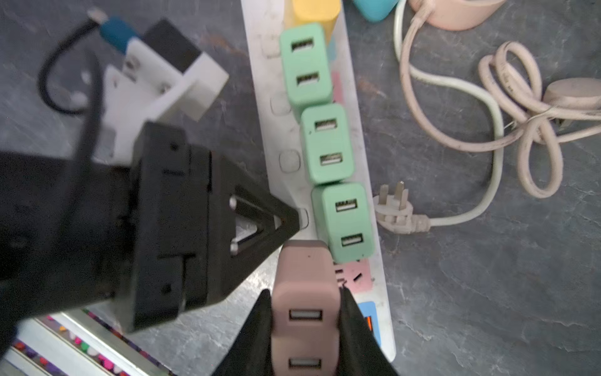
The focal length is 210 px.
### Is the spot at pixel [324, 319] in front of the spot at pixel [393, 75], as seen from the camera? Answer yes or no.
Yes

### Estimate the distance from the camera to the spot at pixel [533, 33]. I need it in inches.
8.0 inches

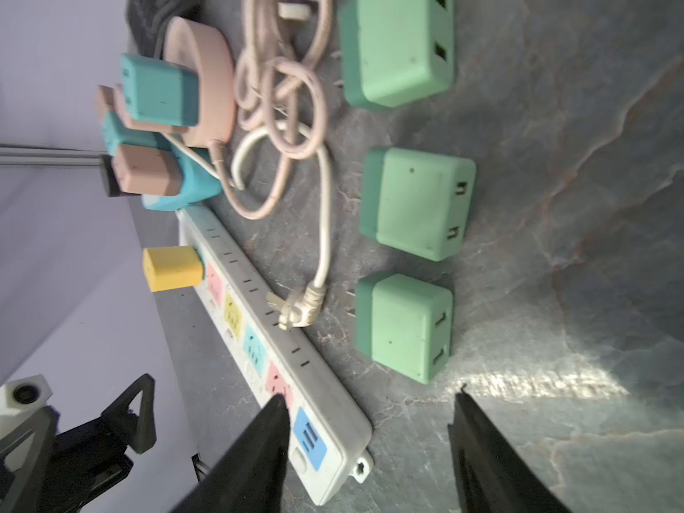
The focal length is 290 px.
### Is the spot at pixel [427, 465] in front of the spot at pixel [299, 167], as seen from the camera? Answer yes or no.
Yes

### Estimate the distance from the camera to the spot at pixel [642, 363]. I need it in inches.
3.6 inches

